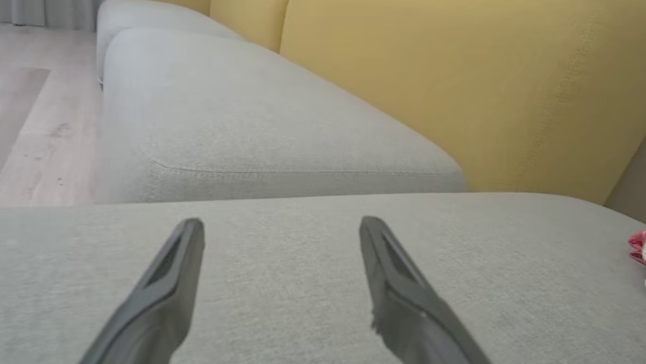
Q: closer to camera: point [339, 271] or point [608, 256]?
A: point [339, 271]
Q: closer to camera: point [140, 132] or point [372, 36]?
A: point [140, 132]
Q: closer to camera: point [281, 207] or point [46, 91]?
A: point [281, 207]
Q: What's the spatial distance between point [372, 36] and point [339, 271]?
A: 89.7 cm
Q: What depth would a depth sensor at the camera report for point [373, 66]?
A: 103.3 cm
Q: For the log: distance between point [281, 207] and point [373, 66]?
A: 76.7 cm
